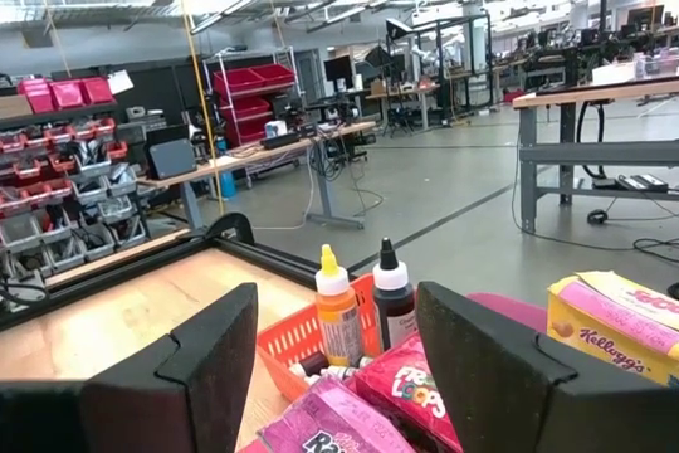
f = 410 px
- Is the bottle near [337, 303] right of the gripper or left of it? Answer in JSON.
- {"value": "right"}
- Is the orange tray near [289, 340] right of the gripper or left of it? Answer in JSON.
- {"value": "left"}
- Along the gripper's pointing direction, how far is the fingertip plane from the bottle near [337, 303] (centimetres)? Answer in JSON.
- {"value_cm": 19.8}
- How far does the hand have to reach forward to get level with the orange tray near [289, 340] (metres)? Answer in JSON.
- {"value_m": 0.211}
